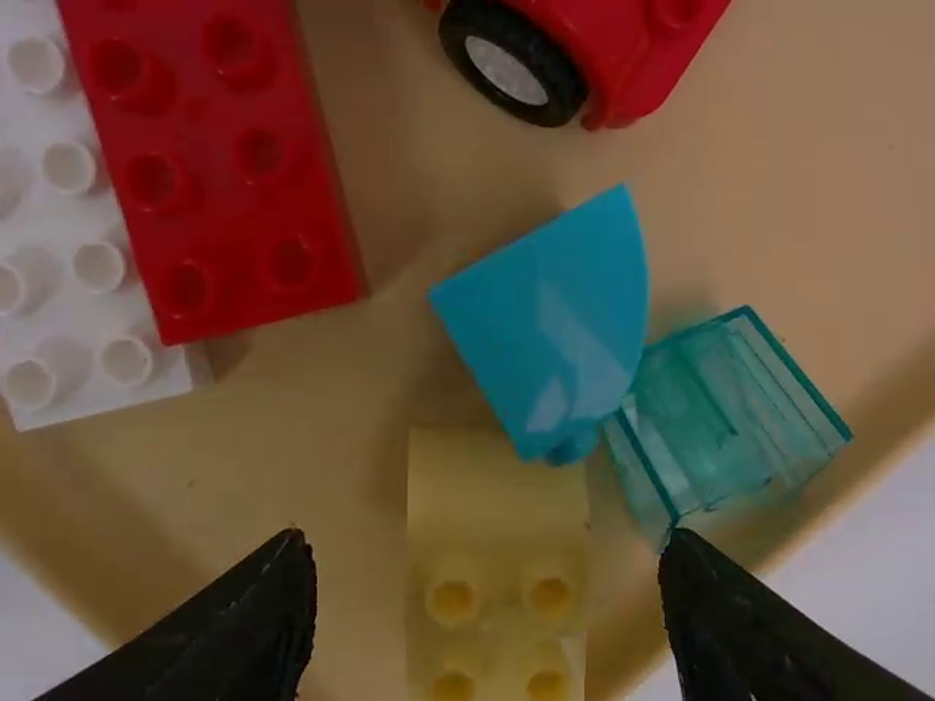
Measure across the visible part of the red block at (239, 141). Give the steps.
True size ≈ 3.2 cm
Endpoints: (111, 176), (321, 119)
Size in the image = √((321 - 111)² + (176 - 119)²) = 218 px
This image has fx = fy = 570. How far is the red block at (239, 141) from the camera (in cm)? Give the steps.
Distance = focal length × true size / size in the image = 570 × 3.2 / 218 = 8.4 cm
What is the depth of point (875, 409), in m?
0.120
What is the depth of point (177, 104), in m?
0.085
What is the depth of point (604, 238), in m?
0.083
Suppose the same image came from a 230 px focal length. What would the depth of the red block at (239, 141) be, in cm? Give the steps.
Distance = focal length × true size / size in the image = 230 × 3.2 / 218 = 3.4 cm
